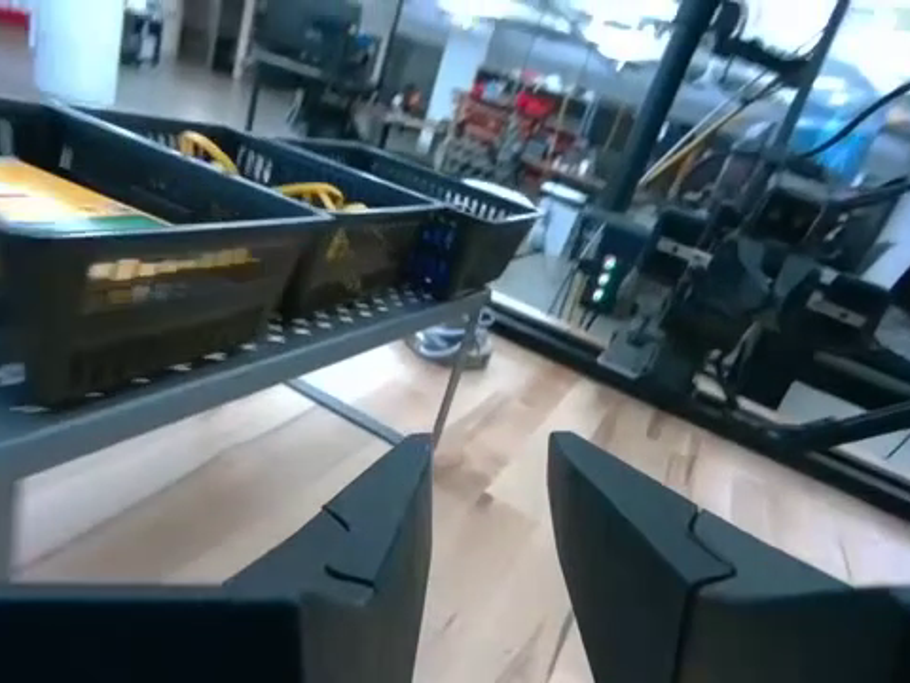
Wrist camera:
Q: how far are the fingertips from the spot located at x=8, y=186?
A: roughly 21.8 cm
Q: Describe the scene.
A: A dark two-fingered gripper points over a light wooden work surface. On the left, a metal rack holds a row of black plastic baskets with colourful items inside, and dark mechanical equipment stands on the right. The background is a blurry, cluttered workshop or lab.
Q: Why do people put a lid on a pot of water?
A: To make it boil faster.
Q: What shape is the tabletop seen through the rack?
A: Flat, with straight edges.
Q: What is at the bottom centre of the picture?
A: It is a pair of dark gripper fingers.
